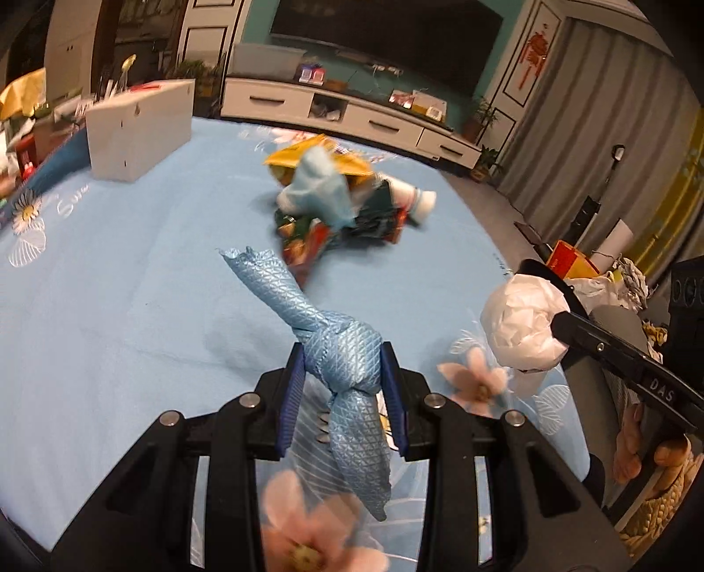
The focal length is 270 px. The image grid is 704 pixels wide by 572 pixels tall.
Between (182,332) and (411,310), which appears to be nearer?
(182,332)

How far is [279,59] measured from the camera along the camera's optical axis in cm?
127.2

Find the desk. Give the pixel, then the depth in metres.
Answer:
(132, 285), 0.184 metres

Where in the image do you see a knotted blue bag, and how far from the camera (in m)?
(341, 351), 0.106 m

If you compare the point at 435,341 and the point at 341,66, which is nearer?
the point at 435,341

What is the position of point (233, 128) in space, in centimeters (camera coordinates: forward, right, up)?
(45.6, -22.0, 31.5)

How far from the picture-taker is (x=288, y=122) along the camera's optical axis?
158.5cm

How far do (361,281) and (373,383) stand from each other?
0.165m

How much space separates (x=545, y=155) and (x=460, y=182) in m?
0.943

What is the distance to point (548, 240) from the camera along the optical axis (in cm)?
179.8

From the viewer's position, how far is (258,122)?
1.558 metres

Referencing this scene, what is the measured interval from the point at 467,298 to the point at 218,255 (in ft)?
0.910

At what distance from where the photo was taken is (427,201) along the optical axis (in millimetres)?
342

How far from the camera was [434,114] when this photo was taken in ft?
5.806

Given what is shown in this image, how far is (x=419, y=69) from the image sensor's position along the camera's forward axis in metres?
1.522

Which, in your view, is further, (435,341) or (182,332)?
(435,341)

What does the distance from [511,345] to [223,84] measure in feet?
6.513

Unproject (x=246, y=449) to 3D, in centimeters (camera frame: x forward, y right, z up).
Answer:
(5.7, -2.4, -4.3)

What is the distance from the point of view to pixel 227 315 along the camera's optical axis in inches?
7.82
